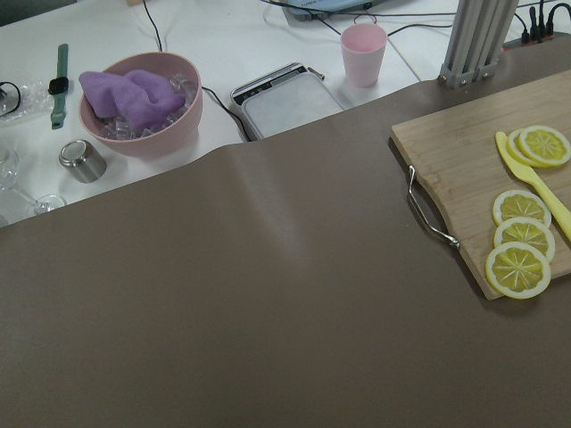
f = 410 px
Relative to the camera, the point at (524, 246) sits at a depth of 41.2 centimeters.
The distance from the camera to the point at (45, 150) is 74.1 centimeters.
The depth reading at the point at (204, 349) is 43.0 centimeters.
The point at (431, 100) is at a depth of 55.0 centimeters.
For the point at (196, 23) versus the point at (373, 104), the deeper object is the point at (196, 23).
